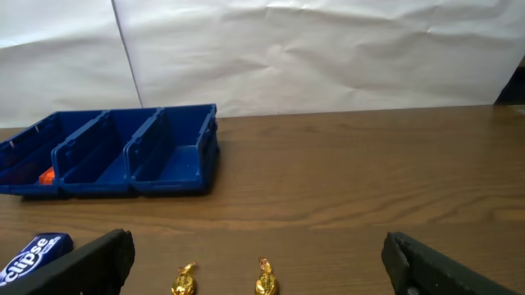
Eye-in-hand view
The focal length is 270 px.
[request] How far does the blue pack at [50, 245] sit from the gripper fingertips?
[reply] I estimate 11.9 inches.
[request] Check: the rigid blue plastic tray at [143, 150] lies to the left of the end effector? Write 1 for yes and 0 for no.
[reply] 1
[request] How far is the rigid blue plastic tray at [143, 150] beyond where the jaws currently end, along the gripper axis?
[reply] 10.4 inches more.
